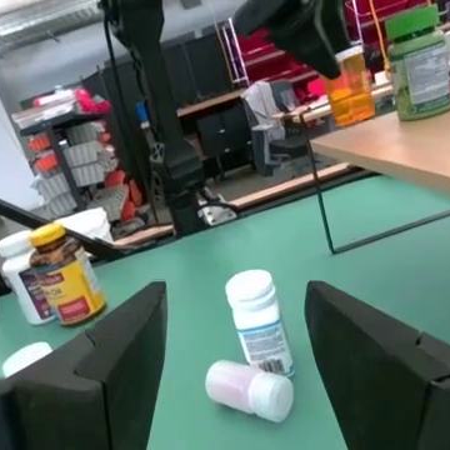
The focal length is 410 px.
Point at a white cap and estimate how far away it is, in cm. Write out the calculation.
Pixel: (271, 393)
Opposite edges: (263, 418), (277, 375)
Apparent size = sqrt((277 - 263)**2 + (418 - 375)**2) = 45 px
True size ~ 3.2 cm
Depth = focal length * true size / apparent size = 410 * 3.2 / 45 = 29.2 cm
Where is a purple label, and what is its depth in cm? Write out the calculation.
Pixel: (29, 279)
Opposite edges: (26, 271), (48, 318)
Apparent size = sqrt((48 - 26)**2 + (318 - 271)**2) = 52 px
True size ~ 7.4 cm
Depth = focal length * true size / apparent size = 410 * 7.4 / 52 = 58.3 cm
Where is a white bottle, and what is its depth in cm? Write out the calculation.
Pixel: (249, 286)
Opposite edges: (238, 331), (280, 320)
Apparent size = sqrt((280 - 238)**2 + (331 - 320)**2) = 43 px
True size ~ 3.4 cm
Depth = focal length * true size / apparent size = 410 * 3.4 / 43 = 32.4 cm
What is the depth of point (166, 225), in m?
0.78
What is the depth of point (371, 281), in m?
0.42
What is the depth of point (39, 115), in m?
2.53
